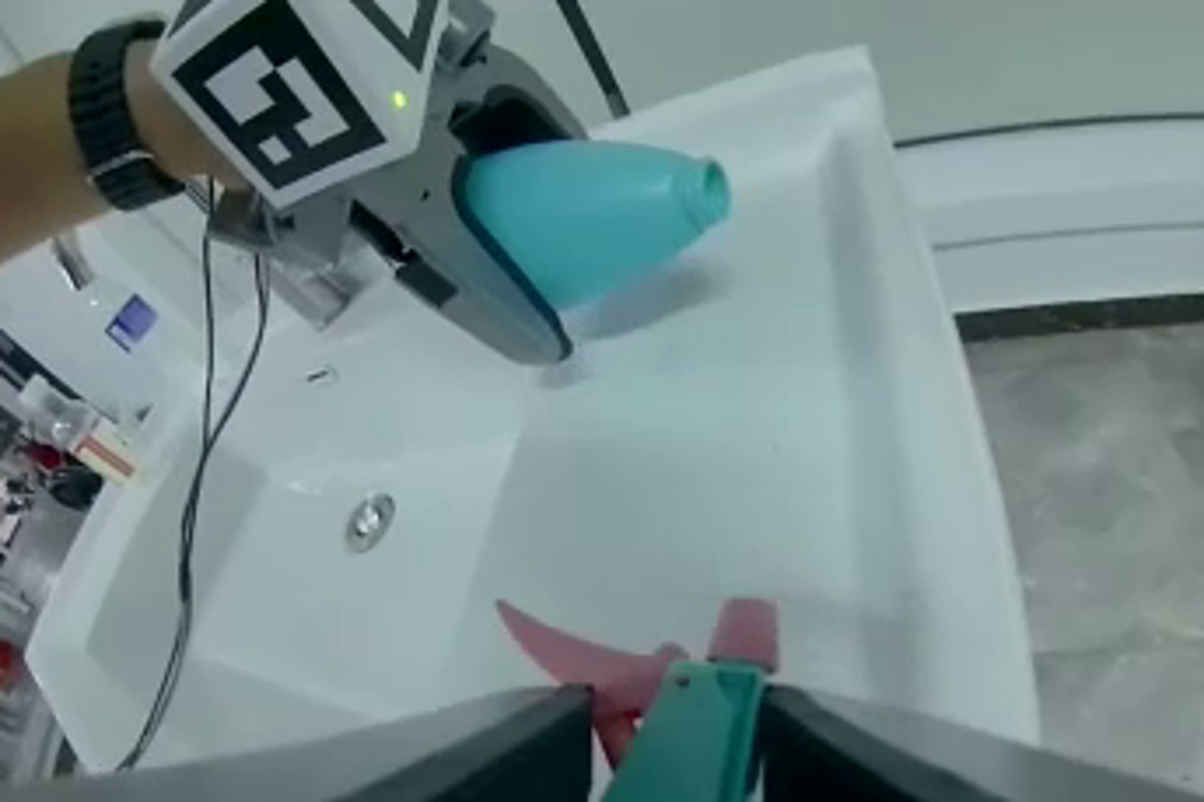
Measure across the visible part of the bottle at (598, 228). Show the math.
True size ≈ 5.9 cm
Edges: (598, 145), (598, 295)
Size in pixels = 295 - 145 = 150 px
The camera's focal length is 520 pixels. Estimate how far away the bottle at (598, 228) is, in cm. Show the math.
Distance = focal length * true size / size in pixels = 520 * 5.9 / 150 = 20.5 cm
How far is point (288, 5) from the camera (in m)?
0.090
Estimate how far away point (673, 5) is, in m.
0.816
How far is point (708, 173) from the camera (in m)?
0.193
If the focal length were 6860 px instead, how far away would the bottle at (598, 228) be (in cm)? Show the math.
Distance = focal length * true size / size in pixels = 6860 * 5.9 / 150 = 269.8 cm
